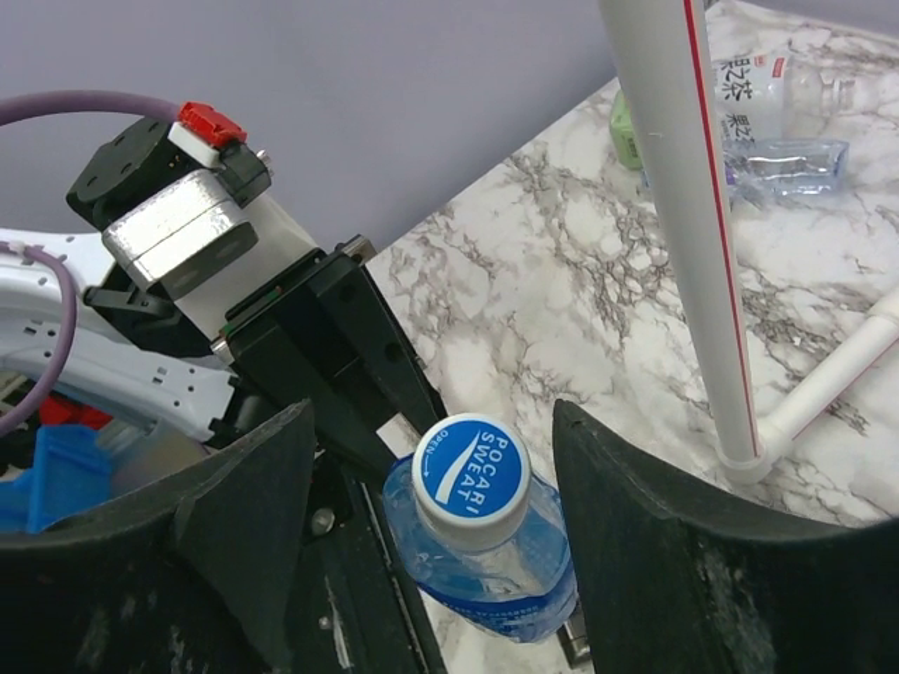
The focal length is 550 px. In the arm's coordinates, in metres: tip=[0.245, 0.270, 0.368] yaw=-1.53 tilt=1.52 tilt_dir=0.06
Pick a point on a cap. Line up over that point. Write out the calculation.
Cap: pixel (469, 462)
Going straight down, the gripper lands at: (657, 627)
Error right in the picture ≈ 0.011 m (measured parallel to the ground, though from here the point appears left of the landing spot)
Error up in the picture ≈ -0.017 m (measured parallel to the ground, though from here the point appears above the landing spot)
Picture right, in the arm's axes = (cos(yaw), sin(yaw)) = (cos(-1.53), sin(-1.53)) = (0.041, -0.999)
Picture up, in the arm's axes = (-sin(yaw), cos(yaw)) = (0.999, 0.041)
Move = error right × picture right + error up × picture up = 0.011 × (0.041, -0.999) + (-0.017) × (0.999, 0.041) = (-0.017, -0.012) m
Goal = tip + move = (0.245, 0.270) + (-0.017, -0.012) = (0.228, 0.258) m
Distance to move = √((-0.017)² + (-0.012)²) = 0.021 m
Already lined up (within 0.02 m)? 0.021 ≥ 0.02, so no
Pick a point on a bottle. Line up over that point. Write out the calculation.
Bottle: pixel (475, 523)
Going straight down, the gripper lands at: (657, 627)
Error right in the picture ≈ 0.011 m (measured parallel to the ground, though from here the point appears left of the landing spot)
Error up in the picture ≈ -0.031 m (measured parallel to the ground, though from here the point appears above the landing spot)
Picture right, in the arm's axes = (cos(yaw), sin(yaw)) = (cos(-1.53), sin(-1.53)) = (0.041, -0.999)
Picture up, in the arm's axes = (-sin(yaw), cos(yaw)) = (0.999, 0.041)
Move = error right × picture right + error up × picture up = 0.011 × (0.041, -0.999) + (-0.031) × (0.999, 0.041) = (-0.031, -0.012) m
Goal = tip + move = (0.245, 0.270) + (-0.031, -0.012) = (0.214, 0.258) m
Distance to move = √((-0.031)² + (-0.012)²) = 0.033 m
Already lined up (within 0.02 m)? 0.033 ≥ 0.02, so no
